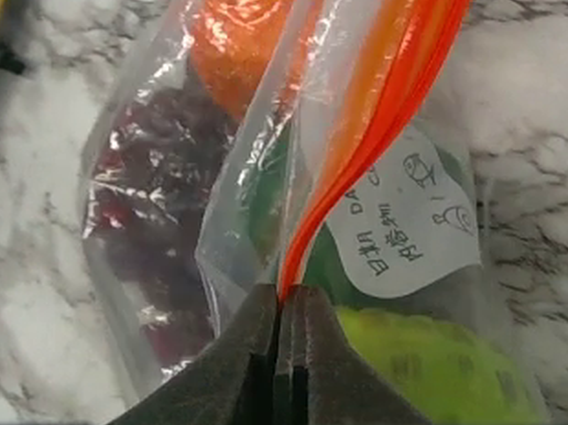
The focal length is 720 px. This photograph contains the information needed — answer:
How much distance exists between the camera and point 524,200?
24.8cm

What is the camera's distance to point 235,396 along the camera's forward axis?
0.289 feet

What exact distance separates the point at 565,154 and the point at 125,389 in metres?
0.255

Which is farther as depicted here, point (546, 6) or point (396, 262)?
point (546, 6)

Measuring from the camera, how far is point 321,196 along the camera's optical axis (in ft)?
0.496

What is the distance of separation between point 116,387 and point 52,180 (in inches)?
5.54

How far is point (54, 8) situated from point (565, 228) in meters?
0.365

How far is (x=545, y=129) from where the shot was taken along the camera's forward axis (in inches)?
9.65

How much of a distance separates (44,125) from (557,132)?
33.3cm

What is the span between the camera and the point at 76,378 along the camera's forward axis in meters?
0.416

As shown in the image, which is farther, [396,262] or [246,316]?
[396,262]

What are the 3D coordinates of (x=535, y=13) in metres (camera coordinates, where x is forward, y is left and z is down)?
(0.251, -0.090, -0.071)

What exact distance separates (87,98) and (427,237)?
0.301m

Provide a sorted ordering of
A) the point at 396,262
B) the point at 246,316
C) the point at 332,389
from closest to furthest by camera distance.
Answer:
the point at 332,389, the point at 246,316, the point at 396,262

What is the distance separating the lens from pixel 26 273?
46.3cm

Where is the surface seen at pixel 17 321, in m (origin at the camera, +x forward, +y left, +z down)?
(0.464, 0.168, 0.069)

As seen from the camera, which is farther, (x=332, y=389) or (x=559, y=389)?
(x=559, y=389)

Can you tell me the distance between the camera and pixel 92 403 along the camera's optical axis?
1.323 ft

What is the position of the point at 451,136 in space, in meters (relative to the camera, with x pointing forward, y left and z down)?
(0.260, -0.061, -0.028)

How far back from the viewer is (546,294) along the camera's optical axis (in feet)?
0.784

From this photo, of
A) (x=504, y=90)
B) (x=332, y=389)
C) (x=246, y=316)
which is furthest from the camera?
(x=504, y=90)

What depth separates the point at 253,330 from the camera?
114 mm
